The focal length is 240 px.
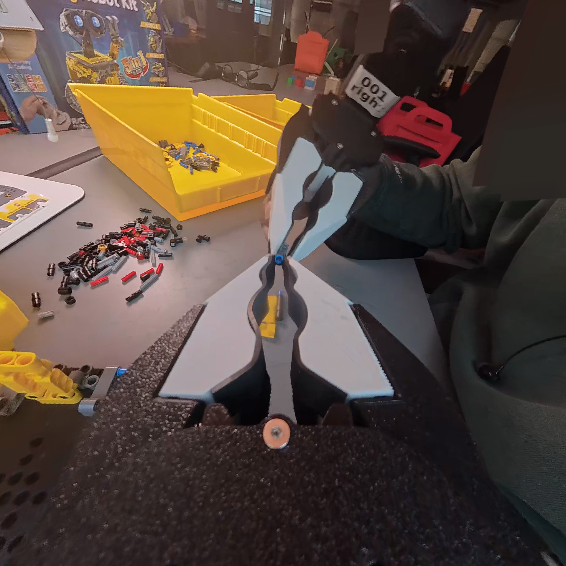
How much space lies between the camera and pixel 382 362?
7.3 centimetres

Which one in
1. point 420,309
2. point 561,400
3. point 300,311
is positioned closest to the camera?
point 300,311

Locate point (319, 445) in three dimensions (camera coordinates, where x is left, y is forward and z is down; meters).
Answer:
(-0.008, 0.050, 0.034)

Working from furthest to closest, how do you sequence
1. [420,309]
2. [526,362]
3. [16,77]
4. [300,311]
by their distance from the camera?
[16,77], [420,309], [526,362], [300,311]

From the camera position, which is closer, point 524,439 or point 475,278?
point 524,439

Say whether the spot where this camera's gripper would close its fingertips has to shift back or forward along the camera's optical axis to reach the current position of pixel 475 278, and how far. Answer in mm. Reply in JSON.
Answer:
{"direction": "forward", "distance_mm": 147}

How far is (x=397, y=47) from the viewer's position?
0.151m

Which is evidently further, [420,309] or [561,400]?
[420,309]

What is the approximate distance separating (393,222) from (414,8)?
0.226 metres

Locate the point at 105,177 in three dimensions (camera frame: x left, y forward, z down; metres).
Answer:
(0.293, 0.391, -0.173)

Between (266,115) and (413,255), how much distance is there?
0.517 meters

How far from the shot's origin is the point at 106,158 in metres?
0.437

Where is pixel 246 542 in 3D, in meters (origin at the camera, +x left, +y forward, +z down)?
(0.006, 0.038, 0.042)

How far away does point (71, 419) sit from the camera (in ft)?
0.482

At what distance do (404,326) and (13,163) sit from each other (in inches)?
24.68

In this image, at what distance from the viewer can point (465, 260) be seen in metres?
0.375

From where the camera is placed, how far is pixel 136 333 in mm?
218

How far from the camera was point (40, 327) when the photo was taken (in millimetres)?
207

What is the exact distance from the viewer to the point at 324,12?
366.1 centimetres

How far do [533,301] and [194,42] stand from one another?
107.8 cm

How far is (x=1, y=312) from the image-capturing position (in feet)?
0.526

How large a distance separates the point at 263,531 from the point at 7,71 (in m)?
0.697

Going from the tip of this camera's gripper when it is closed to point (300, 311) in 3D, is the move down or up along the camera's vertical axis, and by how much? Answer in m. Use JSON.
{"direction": "down", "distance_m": 0.026}

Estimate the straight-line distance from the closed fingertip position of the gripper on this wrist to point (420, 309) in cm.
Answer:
23.1

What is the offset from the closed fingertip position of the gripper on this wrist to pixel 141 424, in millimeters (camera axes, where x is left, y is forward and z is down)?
(34, -96, 48)

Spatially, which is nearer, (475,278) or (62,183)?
(475,278)

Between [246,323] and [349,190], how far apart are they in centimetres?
15.5
